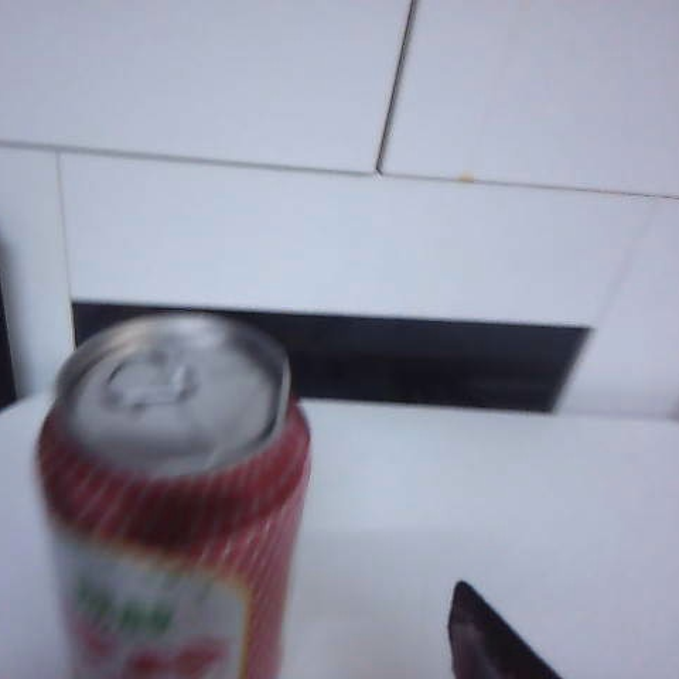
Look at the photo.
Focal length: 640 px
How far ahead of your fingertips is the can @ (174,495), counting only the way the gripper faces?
0.033 m.
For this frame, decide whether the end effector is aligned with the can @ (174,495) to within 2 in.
Yes.
